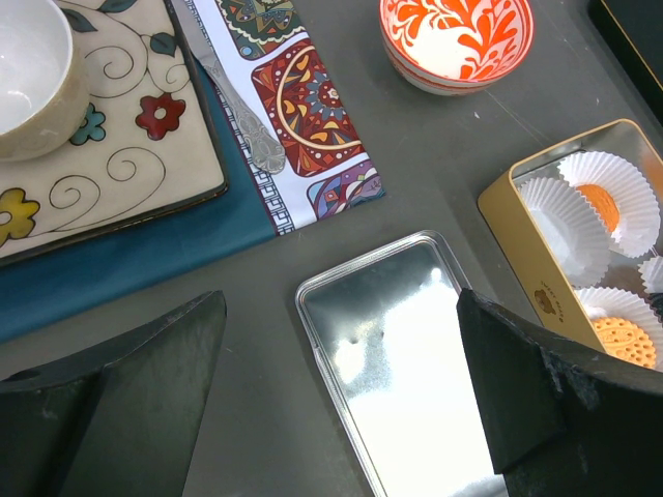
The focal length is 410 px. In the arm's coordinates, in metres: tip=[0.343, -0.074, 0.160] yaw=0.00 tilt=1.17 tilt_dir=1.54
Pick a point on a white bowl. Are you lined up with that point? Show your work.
White bowl: pixel (28, 21)
Where the gripper would land, going straight down: (328, 335)
Gap right in the picture ≈ -0.204 m
Gap up in the picture ≈ 0.198 m
Picture right, in the arm's axes = (cos(yaw), sin(yaw)) = (cos(0.00), sin(0.00)) = (1.000, 0.000)
Picture up, in the arm's axes = (-sin(yaw), cos(yaw)) = (0.000, 1.000)
Move = gap right × picture right + gap up × picture up = -0.204 × (1.000, 0.000) + 0.198 × (0.000, 1.000) = (-0.204, 0.198) m
Goal = tip + move = (0.343, -0.074) + (-0.204, 0.198) = (0.139, 0.124) m
Distance to move = √((-0.204)² + 0.198²) = 0.284 m
Lined up (within 0.02 m)? 0.284 ≥ 0.02, so no
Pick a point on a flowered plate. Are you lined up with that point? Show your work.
Flowered plate: pixel (141, 159)
Where the gripper would land, going straight down: (328, 335)
Gap right in the picture ≈ -0.138 m
Gap up in the picture ≈ 0.122 m
Picture right, in the arm's axes = (cos(yaw), sin(yaw)) = (cos(0.00), sin(0.00)) = (1.000, 0.000)
Picture up, in the arm's axes = (-sin(yaw), cos(yaw)) = (0.000, 1.000)
Move = gap right × picture right + gap up × picture up = -0.138 × (1.000, 0.000) + 0.122 × (0.000, 1.000) = (-0.138, 0.122) m
Goal = tip + move = (0.343, -0.074) + (-0.138, 0.122) = (0.205, 0.048) m
Distance to move = √((-0.138)² + 0.122²) = 0.184 m
Lined up (within 0.02 m)? 0.184 ≥ 0.02, so no
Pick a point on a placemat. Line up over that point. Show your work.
Placemat: pixel (49, 287)
Where the gripper would land, going straight down: (328, 335)
Gap right in the picture ≈ -0.190 m
Gap up in the picture ≈ 0.030 m
Picture right, in the arm's axes = (cos(yaw), sin(yaw)) = (cos(0.00), sin(0.00)) = (1.000, 0.000)
Picture up, in the arm's axes = (-sin(yaw), cos(yaw)) = (0.000, 1.000)
Move = gap right × picture right + gap up × picture up = -0.190 × (1.000, 0.000) + 0.030 × (0.000, 1.000) = (-0.190, 0.030) m
Goal = tip + move = (0.343, -0.074) + (-0.190, 0.030) = (0.153, -0.044) m
Distance to move = √((-0.190)² + 0.030²) = 0.192 m
Lined up to begin with (within 0.02 m)? 0.192 ≥ 0.02, so no
